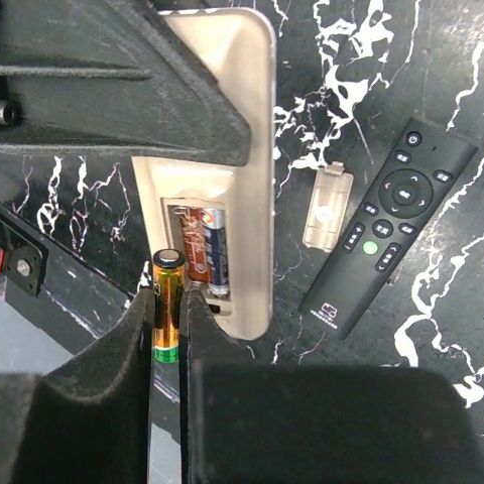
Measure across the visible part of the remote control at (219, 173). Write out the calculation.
Actual size ≈ 4.8 cm
Endpoints: (135, 172), (273, 174)
Size in pixels = √((273 − 135)² + (174 − 172)²) = 138 px
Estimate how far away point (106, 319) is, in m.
0.46
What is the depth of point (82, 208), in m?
0.43
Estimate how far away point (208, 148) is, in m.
0.13
